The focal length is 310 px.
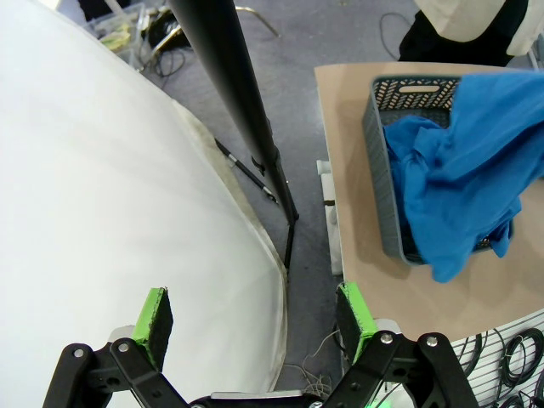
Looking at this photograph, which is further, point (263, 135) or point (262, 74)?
point (262, 74)

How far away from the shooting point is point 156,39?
5.323 ft

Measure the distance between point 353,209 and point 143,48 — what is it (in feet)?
5.539

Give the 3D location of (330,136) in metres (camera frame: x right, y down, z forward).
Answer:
(0.113, -0.131, 0.571)

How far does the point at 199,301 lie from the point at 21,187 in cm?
35.0

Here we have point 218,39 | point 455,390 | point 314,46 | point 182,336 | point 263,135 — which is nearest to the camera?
point 455,390

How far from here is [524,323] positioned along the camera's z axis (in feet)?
1.983

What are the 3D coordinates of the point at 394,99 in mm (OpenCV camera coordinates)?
(229, -197, 518)

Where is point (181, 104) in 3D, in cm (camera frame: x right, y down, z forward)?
(-48.9, -55.3, 157.7)

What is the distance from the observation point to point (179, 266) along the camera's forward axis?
0.498m

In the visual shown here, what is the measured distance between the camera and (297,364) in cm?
135.6

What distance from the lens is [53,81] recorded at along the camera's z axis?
41.6 cm

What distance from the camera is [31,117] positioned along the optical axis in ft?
1.021

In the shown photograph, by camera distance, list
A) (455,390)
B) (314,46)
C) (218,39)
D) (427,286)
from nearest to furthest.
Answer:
(455,390)
(218,39)
(427,286)
(314,46)

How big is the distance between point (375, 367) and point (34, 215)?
0.323m

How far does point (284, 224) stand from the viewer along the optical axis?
57.33 inches

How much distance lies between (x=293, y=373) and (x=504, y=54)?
155.6 cm

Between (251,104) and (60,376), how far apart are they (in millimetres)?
184

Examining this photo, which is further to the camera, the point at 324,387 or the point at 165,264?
the point at 324,387

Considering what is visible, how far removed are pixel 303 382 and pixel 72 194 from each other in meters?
1.398

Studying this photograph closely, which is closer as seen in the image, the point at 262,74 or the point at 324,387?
the point at 324,387

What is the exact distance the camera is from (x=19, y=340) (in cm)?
17.9

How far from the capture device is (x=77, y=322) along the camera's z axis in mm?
246
